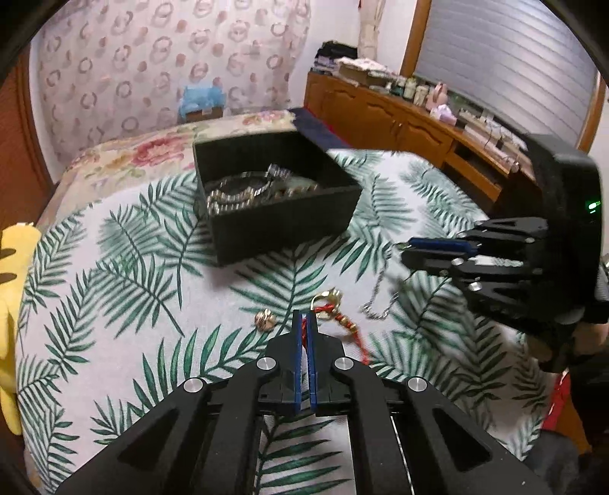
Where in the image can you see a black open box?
[274,198]

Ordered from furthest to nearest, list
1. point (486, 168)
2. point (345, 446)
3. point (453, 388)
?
1. point (486, 168)
2. point (453, 388)
3. point (345, 446)

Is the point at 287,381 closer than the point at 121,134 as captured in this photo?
Yes

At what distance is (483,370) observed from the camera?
0.15 m

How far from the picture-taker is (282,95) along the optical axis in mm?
1738

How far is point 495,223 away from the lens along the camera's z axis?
0.15m

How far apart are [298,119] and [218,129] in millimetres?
468

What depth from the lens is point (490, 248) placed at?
0.478 ft

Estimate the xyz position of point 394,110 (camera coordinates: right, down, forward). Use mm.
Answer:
(573, -944, 1188)

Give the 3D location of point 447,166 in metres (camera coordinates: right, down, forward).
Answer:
(0.822, -0.531, 1.076)

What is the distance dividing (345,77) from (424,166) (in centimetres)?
160.9

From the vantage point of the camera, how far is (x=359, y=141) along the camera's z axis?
153.6cm

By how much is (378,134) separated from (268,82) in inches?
42.95

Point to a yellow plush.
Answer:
(11, 304)

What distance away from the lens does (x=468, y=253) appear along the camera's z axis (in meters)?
0.15

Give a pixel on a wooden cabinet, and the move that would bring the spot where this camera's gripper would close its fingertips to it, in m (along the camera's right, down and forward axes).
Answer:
(399, 118), offset (0.599, -0.914, 1.047)

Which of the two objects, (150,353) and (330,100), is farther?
(330,100)

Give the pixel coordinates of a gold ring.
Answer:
[265,319]

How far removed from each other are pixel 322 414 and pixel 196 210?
21.9 cm

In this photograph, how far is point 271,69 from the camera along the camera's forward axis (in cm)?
150.4

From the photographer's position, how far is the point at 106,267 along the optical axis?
163 millimetres
